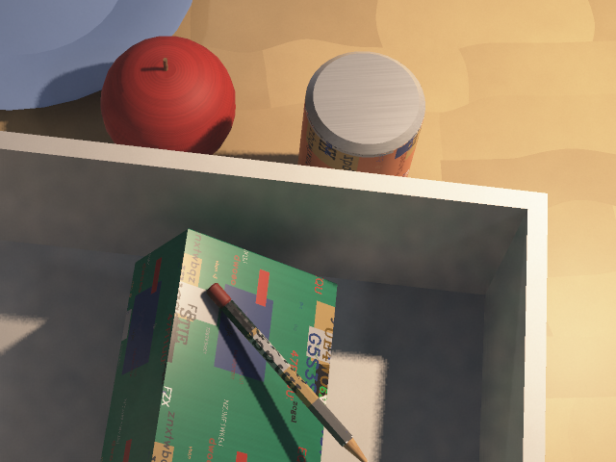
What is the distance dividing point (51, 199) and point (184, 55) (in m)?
0.12

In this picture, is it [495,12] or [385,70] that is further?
[495,12]

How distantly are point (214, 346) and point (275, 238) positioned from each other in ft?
0.32

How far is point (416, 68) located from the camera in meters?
0.81

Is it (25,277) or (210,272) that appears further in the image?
(25,277)

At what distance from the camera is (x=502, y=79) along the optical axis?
814 mm

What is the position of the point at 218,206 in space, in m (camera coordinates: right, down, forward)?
(-0.050, -0.014, 0.668)

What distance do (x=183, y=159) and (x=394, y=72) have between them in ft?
0.41

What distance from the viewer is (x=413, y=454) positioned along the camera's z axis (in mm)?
695

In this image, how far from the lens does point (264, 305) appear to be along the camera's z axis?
0.65 m

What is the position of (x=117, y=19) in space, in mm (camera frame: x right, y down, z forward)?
(-127, -141, 808)

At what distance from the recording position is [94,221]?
0.70 metres

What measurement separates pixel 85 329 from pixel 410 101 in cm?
23.5

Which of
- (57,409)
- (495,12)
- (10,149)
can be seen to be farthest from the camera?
(495,12)

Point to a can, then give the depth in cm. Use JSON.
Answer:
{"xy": [362, 115], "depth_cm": 65.2}

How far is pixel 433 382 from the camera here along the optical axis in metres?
0.71

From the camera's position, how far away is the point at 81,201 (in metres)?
0.68

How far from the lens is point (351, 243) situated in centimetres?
69.5
